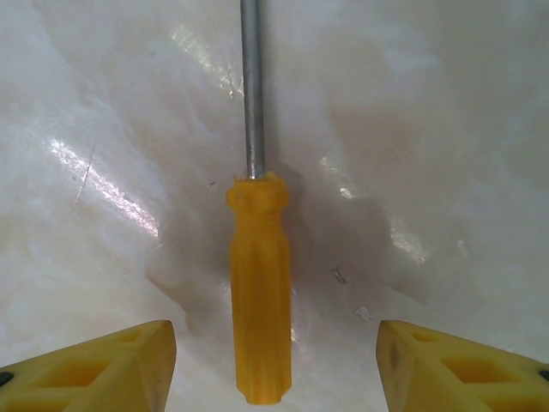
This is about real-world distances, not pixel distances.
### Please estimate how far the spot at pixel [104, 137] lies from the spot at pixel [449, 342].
10.7 cm

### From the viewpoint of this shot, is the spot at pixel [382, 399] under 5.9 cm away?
no

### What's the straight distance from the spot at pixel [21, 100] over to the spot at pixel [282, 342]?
10.4 cm

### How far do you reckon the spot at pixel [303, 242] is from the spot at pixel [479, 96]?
6.7 cm

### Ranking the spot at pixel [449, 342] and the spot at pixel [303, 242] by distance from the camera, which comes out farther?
the spot at pixel [303, 242]

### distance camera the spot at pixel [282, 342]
9.9 cm

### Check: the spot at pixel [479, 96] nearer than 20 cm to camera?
yes

